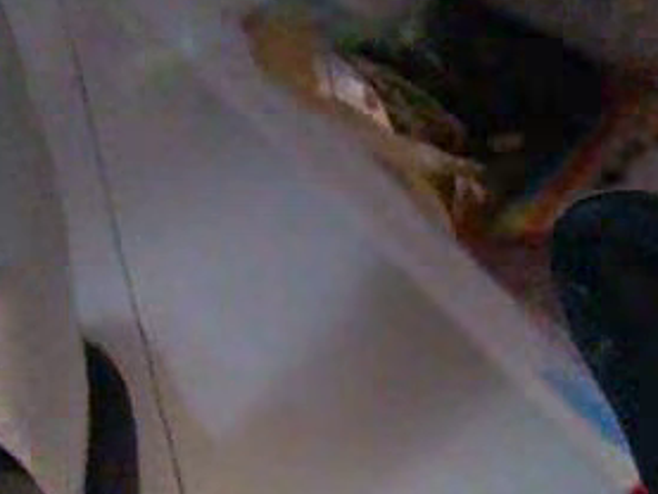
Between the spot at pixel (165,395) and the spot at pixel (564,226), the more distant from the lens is the spot at pixel (165,395).
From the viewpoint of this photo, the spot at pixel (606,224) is 3.8 inches away.
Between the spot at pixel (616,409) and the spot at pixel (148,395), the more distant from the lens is the spot at pixel (148,395).
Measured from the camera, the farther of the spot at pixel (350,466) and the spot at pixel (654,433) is the spot at pixel (350,466).
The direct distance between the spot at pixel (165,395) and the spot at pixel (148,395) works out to 0.3 inches.
